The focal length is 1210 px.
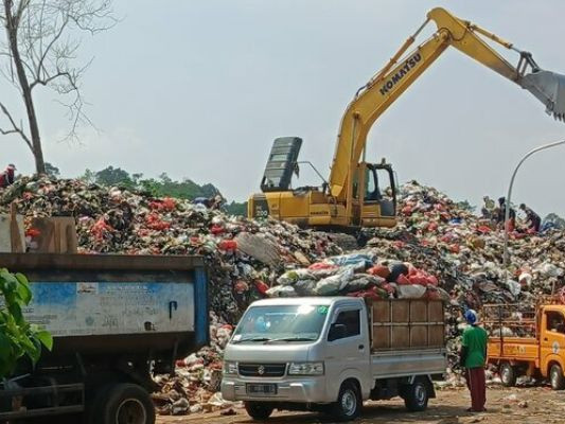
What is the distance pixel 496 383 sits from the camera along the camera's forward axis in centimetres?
2526

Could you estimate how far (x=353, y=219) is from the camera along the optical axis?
115ft

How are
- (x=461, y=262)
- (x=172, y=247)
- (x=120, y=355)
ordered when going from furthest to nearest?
(x=461, y=262), (x=172, y=247), (x=120, y=355)

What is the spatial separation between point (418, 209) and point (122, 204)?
55.5 ft

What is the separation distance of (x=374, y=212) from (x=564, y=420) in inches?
723

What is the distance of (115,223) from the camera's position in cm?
2917

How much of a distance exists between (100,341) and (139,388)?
92 cm

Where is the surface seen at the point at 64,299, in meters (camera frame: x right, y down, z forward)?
(-2.40, 0.96, 13.25)

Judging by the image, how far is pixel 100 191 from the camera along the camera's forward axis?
30.7 m

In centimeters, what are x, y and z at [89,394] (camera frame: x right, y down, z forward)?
(-223, 211, 1397)

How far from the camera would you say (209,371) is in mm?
21130

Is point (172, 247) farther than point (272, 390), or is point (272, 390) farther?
point (172, 247)

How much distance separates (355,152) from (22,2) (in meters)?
11.7

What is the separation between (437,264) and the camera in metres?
31.7

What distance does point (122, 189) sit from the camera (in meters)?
32.1

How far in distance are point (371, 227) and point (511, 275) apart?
14.4 ft

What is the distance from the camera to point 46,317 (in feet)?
42.7

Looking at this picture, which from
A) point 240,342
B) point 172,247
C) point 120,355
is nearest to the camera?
point 120,355

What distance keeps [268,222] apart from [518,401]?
1350 centimetres

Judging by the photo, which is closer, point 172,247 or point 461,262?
point 172,247

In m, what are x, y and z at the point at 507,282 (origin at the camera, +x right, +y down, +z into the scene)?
(5.93, 1.86, 31.96)

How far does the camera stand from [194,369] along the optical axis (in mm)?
21377

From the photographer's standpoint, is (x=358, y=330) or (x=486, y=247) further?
(x=486, y=247)
